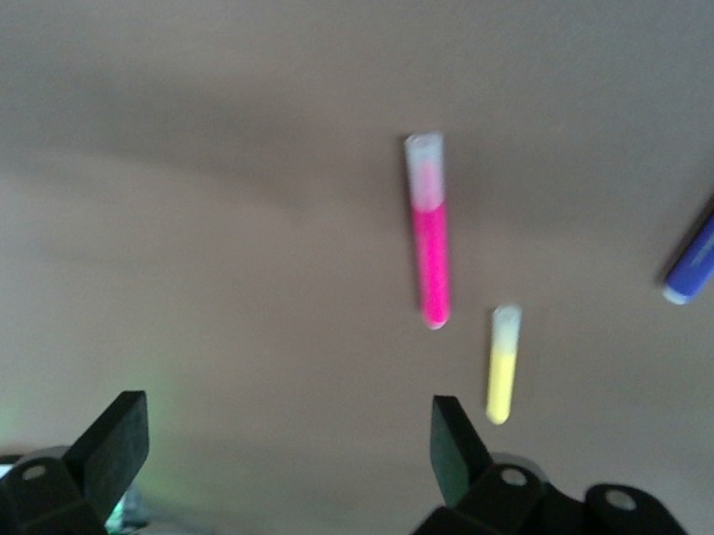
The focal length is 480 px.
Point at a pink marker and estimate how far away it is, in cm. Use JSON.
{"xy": [422, 148], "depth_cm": 22.1}
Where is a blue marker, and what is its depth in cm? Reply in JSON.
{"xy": [693, 270], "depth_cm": 25.2}
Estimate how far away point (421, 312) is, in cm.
30.8
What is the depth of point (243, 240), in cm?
27.3
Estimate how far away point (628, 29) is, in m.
0.182
